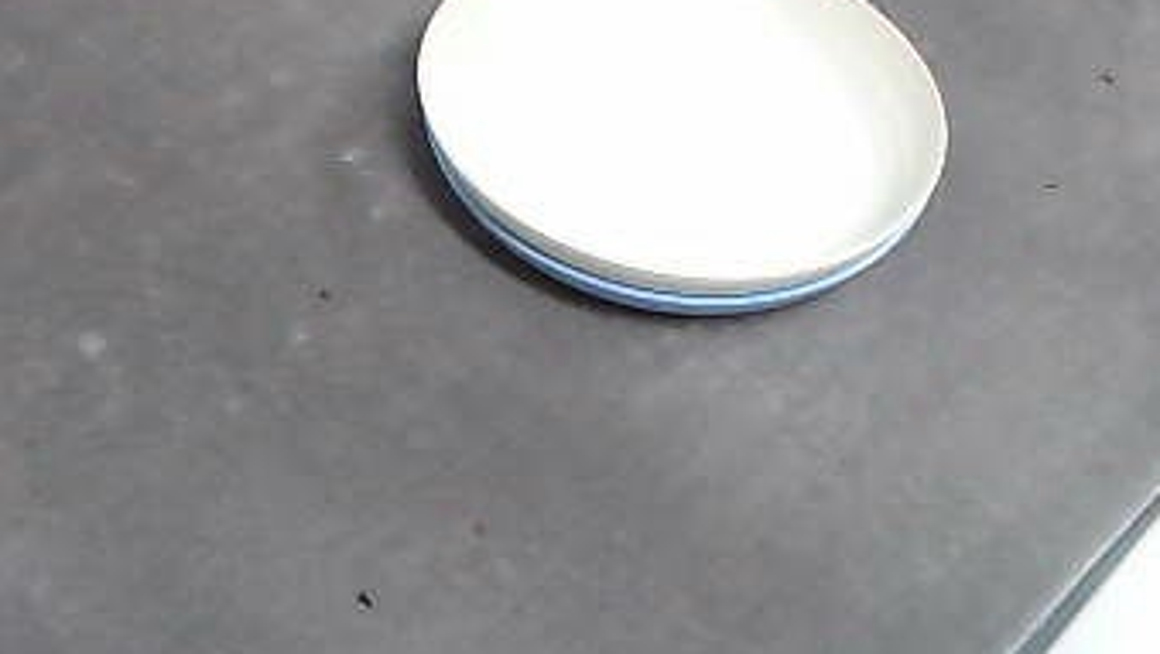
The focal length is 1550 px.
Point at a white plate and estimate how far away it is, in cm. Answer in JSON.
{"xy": [672, 107], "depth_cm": 61.7}
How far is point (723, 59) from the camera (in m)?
0.636
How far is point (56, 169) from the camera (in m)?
0.574
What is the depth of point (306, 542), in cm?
49.4
